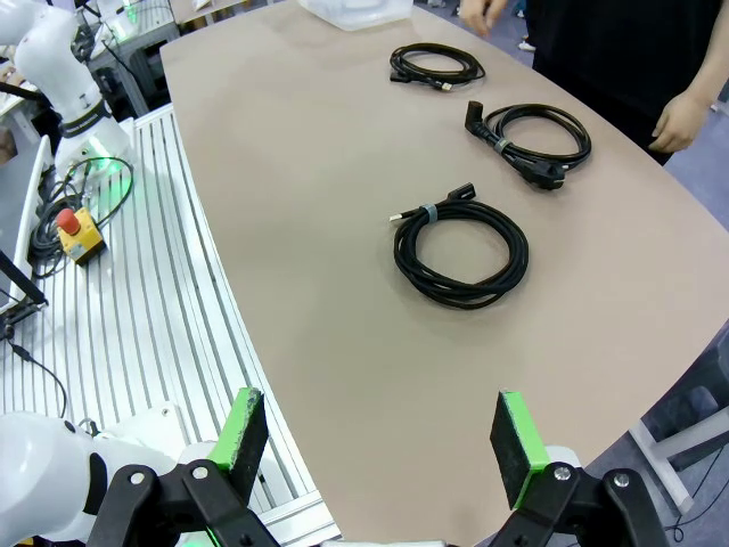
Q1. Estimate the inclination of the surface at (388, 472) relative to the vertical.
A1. 90°

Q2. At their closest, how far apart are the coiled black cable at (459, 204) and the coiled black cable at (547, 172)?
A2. 62 millimetres

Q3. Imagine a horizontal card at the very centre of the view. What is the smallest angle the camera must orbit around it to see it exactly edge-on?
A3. 55°

